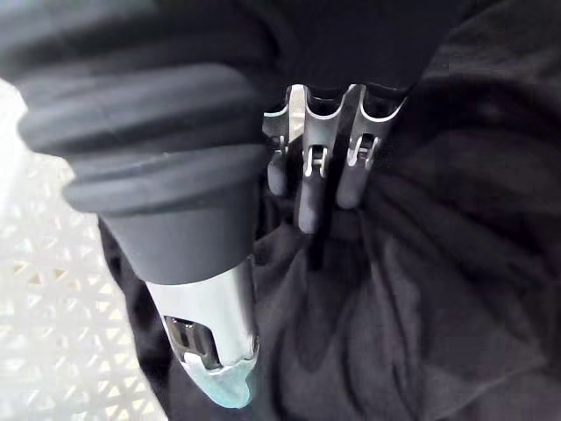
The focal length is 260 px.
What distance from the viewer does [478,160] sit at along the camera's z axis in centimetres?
12.4

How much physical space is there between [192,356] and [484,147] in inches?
5.87

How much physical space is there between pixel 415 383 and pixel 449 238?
0.065 m

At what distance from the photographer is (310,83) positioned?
0.212 ft

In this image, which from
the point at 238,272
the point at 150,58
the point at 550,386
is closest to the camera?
the point at 150,58

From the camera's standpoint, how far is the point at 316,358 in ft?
0.408

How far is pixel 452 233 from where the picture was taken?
121mm

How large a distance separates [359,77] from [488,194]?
9.4 cm

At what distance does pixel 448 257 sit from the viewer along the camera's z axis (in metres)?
0.119

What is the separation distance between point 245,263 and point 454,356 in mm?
102

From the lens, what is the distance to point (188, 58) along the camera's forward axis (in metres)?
0.042

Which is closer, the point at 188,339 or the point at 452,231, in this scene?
the point at 188,339

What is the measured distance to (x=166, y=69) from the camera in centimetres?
4.1

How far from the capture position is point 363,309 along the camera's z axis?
0.124 meters

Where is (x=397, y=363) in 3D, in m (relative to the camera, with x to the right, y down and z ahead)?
(0.053, 0.061, 0.114)

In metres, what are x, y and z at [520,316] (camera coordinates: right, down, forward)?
(0.100, 0.039, 0.107)

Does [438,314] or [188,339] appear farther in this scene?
[438,314]

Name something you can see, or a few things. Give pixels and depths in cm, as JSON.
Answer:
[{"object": "black garment", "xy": [421, 290], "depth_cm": 11.6}]
